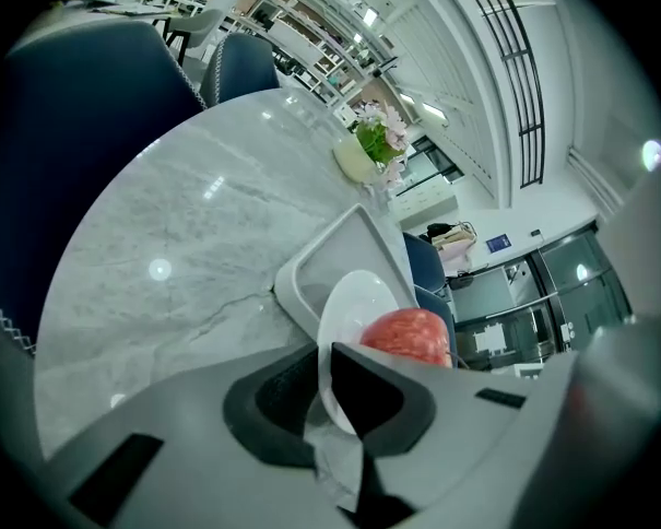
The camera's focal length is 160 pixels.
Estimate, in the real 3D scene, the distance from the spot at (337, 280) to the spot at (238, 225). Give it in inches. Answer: 5.3 inches
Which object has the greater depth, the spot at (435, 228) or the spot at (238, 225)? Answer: the spot at (435, 228)
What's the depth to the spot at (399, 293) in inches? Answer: 14.4 inches
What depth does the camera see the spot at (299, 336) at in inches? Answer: 6.3 inches
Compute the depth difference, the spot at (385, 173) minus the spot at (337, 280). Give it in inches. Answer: 7.1 inches
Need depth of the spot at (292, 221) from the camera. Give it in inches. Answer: 8.2 inches
